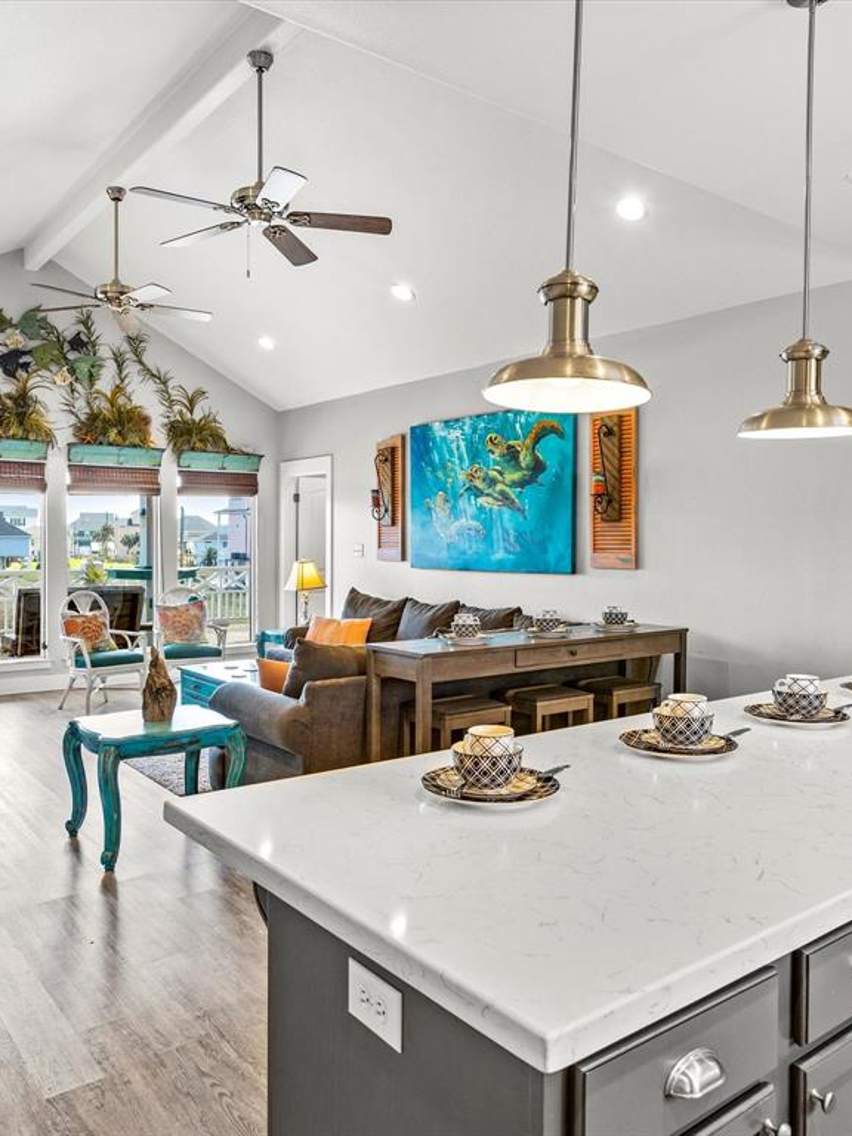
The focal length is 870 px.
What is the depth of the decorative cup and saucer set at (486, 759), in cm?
164.7
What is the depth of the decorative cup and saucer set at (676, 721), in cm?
202.1
